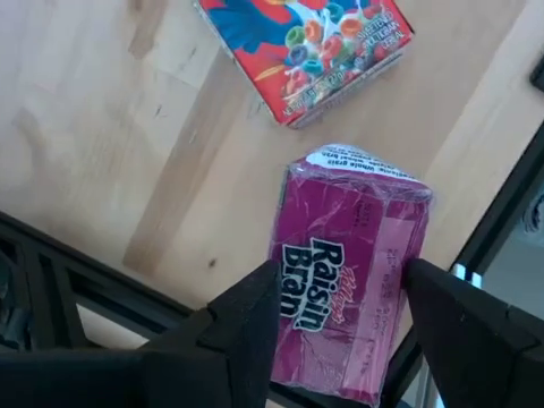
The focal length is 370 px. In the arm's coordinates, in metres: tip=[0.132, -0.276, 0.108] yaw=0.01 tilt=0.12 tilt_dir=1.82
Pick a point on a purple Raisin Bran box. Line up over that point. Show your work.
Purple Raisin Bran box: at (353, 215)
Going straight down, the gripper lands at: (341, 272)
Gap right in the image ≈ 0.003 m
Gap up in the image ≈ 0.018 m
Image right, in the arm's axes = (cos(yaw), sin(yaw)) = (cos(0.01), sin(0.01)) = (1.000, 0.010)
Image up, in the arm's axes = (-sin(yaw), cos(yaw)) = (-0.010, 1.000)
Move = gap right · image right + gap up · image up = 0.003 · (1.000, 0.010) + 0.018 · (-0.010, 1.000) = (0.003, 0.018) m
New position = tip + move = (0.132, -0.276) + (0.003, 0.018) = (0.135, -0.258) m
Distance to move = √(0.003² + 0.018²) = 0.018 m
Already lined up (within 0.02 m)? 0.018 < 0.02, so yes
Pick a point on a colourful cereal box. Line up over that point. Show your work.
Colourful cereal box: at (305, 47)
Going straight down, the gripper lands at: (341, 272)
Gap right in the image ≈ -0.012 m
Gap up in the image ≈ 0.077 m
Image right, in the arm's axes = (cos(yaw), sin(yaw)) = (cos(0.01), sin(0.01)) = (1.000, 0.010)
Image up, in the arm's axes = (-sin(yaw), cos(yaw)) = (-0.010, 1.000)
Move = gap right · image right + gap up · image up = -0.012 · (1.000, 0.010) + 0.077 · (-0.010, 1.000) = (-0.013, 0.077) m
New position = tip + move = (0.132, -0.276) + (-0.013, 0.077) = (0.119, -0.199) m
Distance to move = √((-0.013)² + 0.077²) = 0.078 m
Already lined up (within 0.02 m)? 0.078 ≥ 0.02, so no
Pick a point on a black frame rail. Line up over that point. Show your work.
Black frame rail: at (10, 261)
Going straight down, the gripper lands at: (341, 272)
Gap right in the image ≈ -0.182 m
Gap up in the image ≈ -0.031 m (measured parallel to the ground, though from here the point appears above the landing spot)
Image right, in the arm's axes = (cos(yaw), sin(yaw)) = (cos(0.01), sin(0.01)) = (1.000, 0.010)
Image up, in the arm's axes = (-sin(yaw), cos(yaw)) = (-0.010, 1.000)
Move = gap right · image right + gap up · image up = -0.182 · (1.000, 0.010) + (-0.031) · (-0.010, 1.000) = (-0.182, -0.033) m
New position = tip + move = (0.132, -0.276) + (-0.182, -0.033) = (-0.050, -0.309) m
Distance to move = √((-0.182)² + (-0.033)²) = 0.185 m
Already lined up (within 0.02 m)? 0.185 ≥ 0.02, so no
